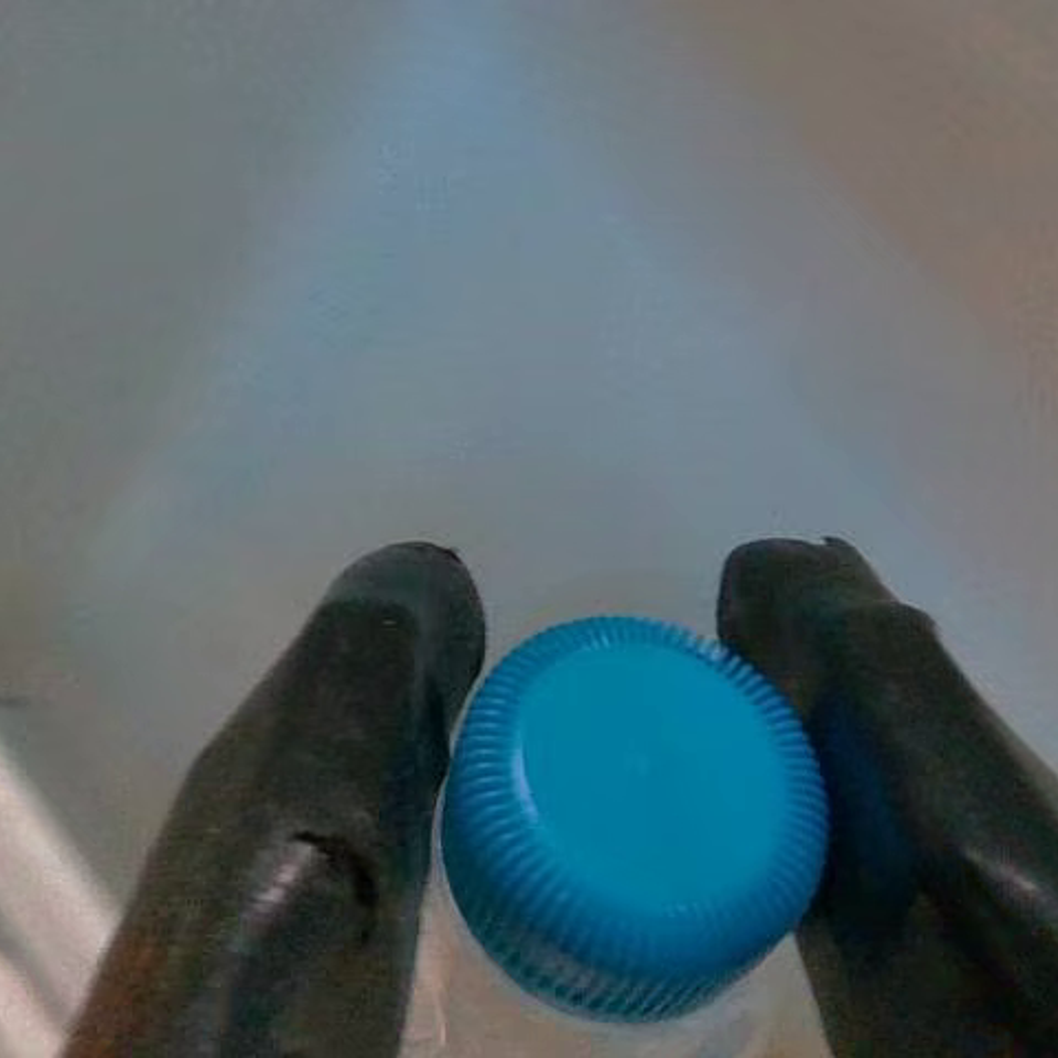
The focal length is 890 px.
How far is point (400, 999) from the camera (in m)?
0.067
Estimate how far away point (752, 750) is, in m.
0.071
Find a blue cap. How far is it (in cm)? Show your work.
Location: (635, 816)
Edges: (488, 678), (763, 954)
Span in the image = √((763 − 488)² + (954 − 678)²) = 390 px
Actual span ≈ 2.9 cm
Distance = focal length × actual span ÷ span in the image = 890 × 2.9 ÷ 390 = 6.6 cm
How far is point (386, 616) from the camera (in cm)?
7.5
